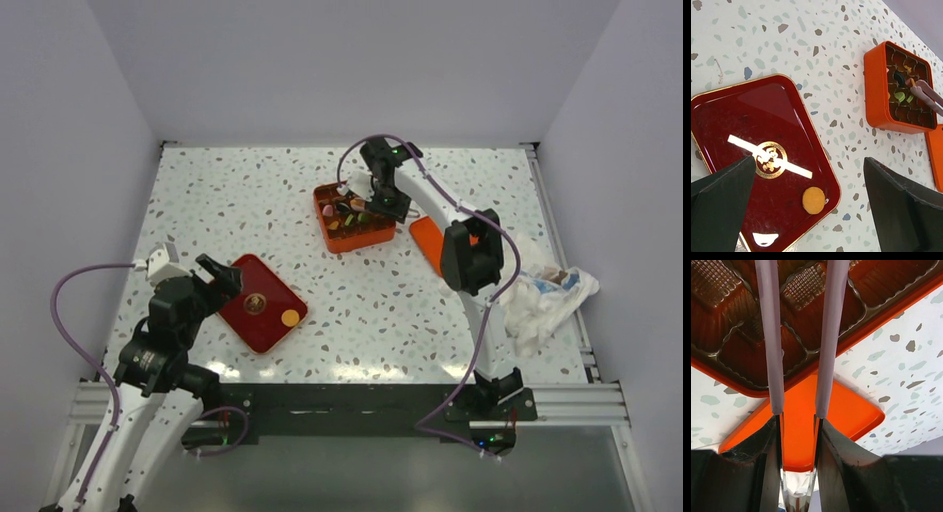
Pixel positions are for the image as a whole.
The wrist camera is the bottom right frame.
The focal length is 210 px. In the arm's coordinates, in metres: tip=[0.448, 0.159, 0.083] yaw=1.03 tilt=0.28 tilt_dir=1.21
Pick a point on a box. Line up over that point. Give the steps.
Box: at (854, 412)
Spot straight below the gripper: (779, 357)
Error right in the picture ≈ 0.099 m
Error up in the picture ≈ -0.119 m
Picture right, in the arm's axes = (cos(yaw), sin(yaw)) = (cos(1.03), sin(1.03)) = (0.515, 0.857)
Picture up, in the arm's axes = (-sin(yaw), cos(yaw)) = (-0.857, 0.515)
Move = error right × picture right + error up × picture up = 0.099 × (0.515, 0.857) + (-0.119) × (-0.857, 0.515) = (0.153, 0.024) m
Goal = tip + move = (0.448, 0.159) + (0.153, 0.024) = (0.601, 0.183) m
Length of the move = √(0.153² + 0.024²) = 0.155 m
Lined up to begin with (within 0.02 m)? 0.155 ≥ 0.02, so no
